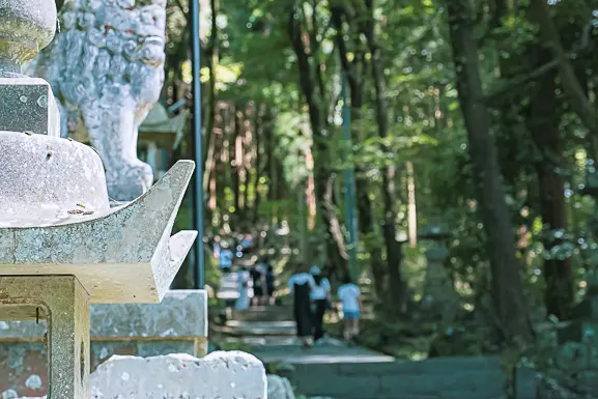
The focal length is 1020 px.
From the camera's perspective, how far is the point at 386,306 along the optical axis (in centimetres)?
2440

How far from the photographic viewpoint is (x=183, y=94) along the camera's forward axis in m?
22.8

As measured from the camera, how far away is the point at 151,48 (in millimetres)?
6163

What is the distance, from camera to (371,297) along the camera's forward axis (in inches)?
1175

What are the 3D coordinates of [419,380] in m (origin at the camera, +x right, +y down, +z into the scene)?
(1.70, 2.58, 14.58)

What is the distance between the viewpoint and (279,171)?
45250 millimetres

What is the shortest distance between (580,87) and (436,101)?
9259 millimetres

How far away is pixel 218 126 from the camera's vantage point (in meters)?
42.7

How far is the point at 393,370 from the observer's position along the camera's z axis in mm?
14694

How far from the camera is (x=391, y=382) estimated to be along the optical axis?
14509 millimetres

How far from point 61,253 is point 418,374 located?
12.0m

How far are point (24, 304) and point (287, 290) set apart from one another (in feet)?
115

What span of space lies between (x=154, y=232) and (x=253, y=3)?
24949mm

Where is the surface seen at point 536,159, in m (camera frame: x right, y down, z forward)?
(4.47, -0.75, 19.84)

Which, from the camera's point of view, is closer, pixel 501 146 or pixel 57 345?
pixel 57 345

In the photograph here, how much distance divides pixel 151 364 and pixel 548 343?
10.5 metres

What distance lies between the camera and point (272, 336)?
79.6 ft

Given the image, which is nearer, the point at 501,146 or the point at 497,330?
the point at 497,330

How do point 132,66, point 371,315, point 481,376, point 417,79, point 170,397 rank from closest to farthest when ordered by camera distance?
point 170,397 → point 132,66 → point 481,376 → point 417,79 → point 371,315

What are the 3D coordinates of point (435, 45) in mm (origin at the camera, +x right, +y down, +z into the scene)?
(3017, -3418, 23228)

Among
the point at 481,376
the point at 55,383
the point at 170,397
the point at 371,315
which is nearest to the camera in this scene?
the point at 55,383

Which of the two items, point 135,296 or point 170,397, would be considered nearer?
point 135,296

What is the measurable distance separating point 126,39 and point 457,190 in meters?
16.0
